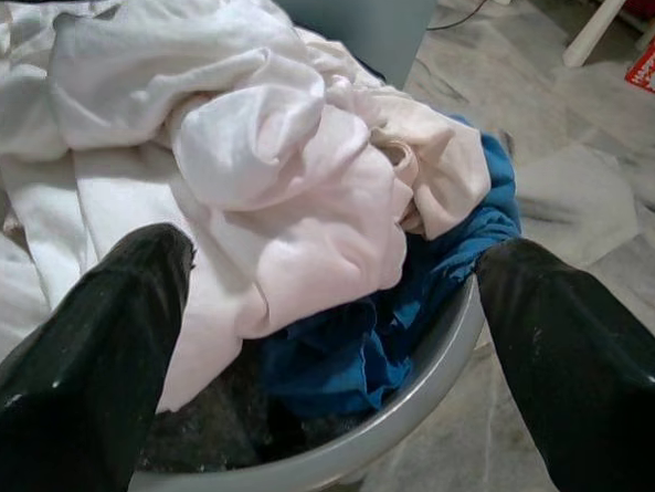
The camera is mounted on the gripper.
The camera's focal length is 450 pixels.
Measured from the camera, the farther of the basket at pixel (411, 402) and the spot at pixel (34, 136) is the basket at pixel (411, 402).
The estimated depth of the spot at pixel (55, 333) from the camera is 2.5 inches.
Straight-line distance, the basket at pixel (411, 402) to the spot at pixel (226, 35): 7.2 inches.
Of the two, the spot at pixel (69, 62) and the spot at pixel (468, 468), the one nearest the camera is the spot at pixel (69, 62).
